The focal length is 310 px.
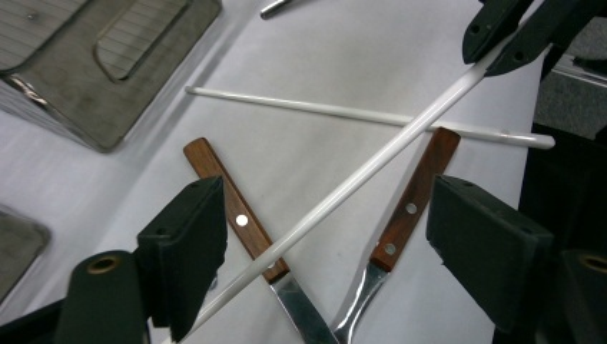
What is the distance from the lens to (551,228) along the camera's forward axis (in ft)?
0.733

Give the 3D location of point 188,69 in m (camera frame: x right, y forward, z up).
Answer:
(-0.084, 0.226, 0.075)

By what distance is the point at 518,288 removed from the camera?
0.208 feet

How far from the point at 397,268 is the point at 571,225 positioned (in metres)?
0.152

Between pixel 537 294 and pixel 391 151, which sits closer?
pixel 537 294

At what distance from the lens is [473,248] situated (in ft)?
0.252

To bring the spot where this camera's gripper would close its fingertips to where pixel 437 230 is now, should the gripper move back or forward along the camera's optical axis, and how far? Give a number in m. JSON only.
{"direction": "back", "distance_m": 0.022}

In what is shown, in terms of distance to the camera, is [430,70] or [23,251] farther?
[430,70]

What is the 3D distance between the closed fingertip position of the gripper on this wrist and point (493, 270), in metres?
0.057

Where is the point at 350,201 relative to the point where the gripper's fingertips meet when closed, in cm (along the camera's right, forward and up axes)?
(1.8, 7.4, -1.0)

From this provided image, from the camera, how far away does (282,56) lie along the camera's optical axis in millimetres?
231

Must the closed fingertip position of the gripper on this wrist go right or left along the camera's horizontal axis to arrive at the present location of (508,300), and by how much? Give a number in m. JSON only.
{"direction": "right", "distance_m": 0.035}

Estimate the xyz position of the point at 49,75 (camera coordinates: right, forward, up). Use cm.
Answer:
(-11.6, 14.0, 4.4)

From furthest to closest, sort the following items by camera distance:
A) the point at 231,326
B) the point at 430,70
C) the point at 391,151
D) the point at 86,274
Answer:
1. the point at 430,70
2. the point at 231,326
3. the point at 391,151
4. the point at 86,274

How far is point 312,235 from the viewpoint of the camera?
0.179 meters

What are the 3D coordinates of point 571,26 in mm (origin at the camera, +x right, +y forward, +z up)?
(88, 101, 48)

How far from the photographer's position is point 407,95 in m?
0.219

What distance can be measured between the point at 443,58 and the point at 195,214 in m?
0.226

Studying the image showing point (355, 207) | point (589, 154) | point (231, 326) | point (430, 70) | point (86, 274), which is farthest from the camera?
point (589, 154)

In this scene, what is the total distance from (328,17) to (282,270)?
0.645 feet

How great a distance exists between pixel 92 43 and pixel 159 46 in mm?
51

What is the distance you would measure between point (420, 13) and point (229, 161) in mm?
194

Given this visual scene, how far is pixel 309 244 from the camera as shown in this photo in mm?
177

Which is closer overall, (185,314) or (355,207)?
(185,314)

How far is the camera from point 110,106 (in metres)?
0.181

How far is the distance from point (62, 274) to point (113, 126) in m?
0.088

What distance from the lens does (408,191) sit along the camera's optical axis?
7.08 inches
